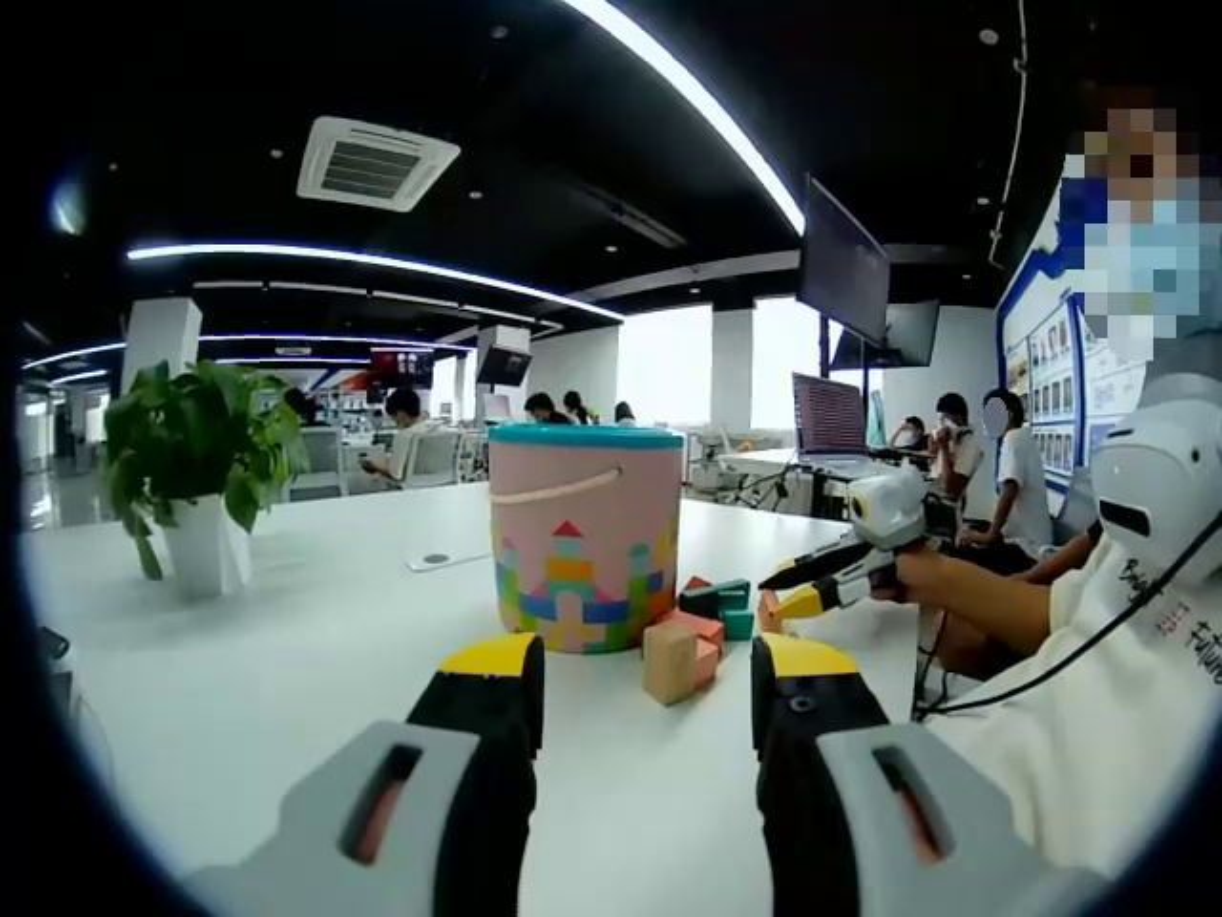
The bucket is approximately 7 in in width.
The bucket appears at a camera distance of 13 in.
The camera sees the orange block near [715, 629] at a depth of 13 in.
